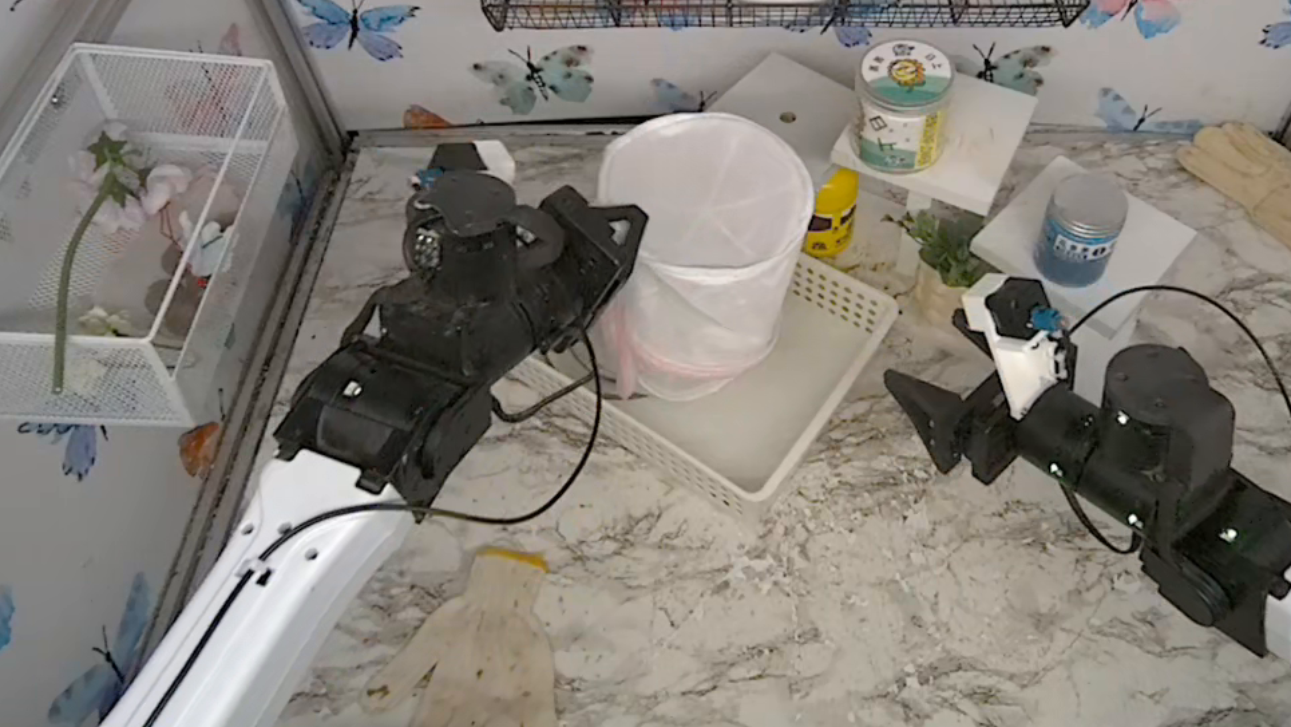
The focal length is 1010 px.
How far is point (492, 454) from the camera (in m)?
0.927
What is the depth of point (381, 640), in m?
0.862
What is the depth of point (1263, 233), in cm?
114.3
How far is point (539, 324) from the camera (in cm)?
59.6
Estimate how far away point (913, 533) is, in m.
0.921
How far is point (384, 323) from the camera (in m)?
0.534
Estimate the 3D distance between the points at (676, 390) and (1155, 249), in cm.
47.2
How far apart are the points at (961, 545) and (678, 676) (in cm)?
27.6
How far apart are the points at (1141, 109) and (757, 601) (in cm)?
77.0
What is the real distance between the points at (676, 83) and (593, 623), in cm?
64.9
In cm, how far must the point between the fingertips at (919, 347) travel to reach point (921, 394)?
7.1
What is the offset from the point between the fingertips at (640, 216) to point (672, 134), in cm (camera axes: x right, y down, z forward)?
1.8, -6.4, 5.4
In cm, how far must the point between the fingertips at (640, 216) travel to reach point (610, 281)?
10.4
